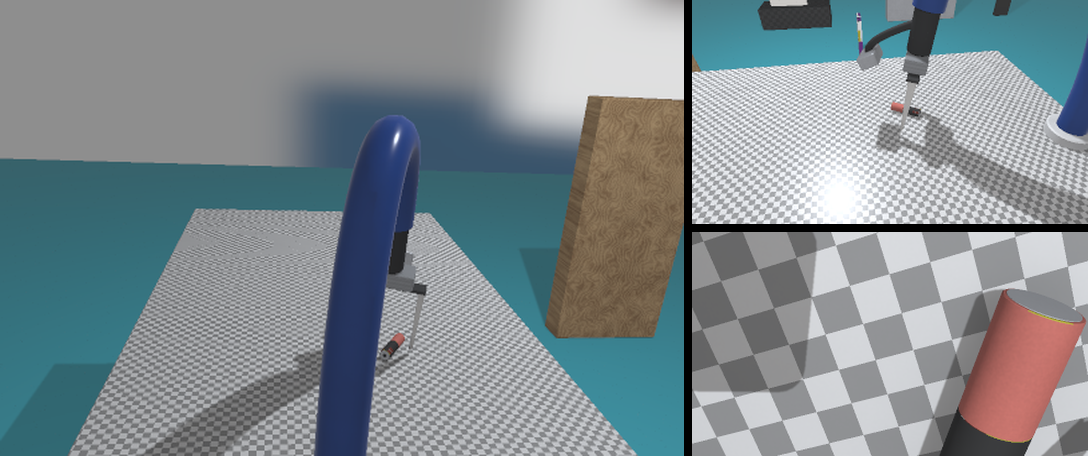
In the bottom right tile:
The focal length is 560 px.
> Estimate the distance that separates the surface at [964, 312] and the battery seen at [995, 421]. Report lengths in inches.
1.0 inches
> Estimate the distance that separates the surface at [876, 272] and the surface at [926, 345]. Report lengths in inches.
0.8 inches
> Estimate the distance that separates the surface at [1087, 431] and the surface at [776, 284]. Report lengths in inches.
3.3 inches
